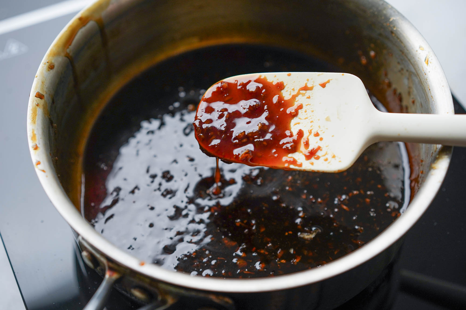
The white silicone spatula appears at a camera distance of 274mm.
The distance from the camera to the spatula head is 287mm.
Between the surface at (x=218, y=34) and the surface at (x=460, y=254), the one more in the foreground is the surface at (x=460, y=254).
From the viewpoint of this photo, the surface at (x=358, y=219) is 301mm away.
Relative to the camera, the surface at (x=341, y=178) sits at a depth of 318mm.
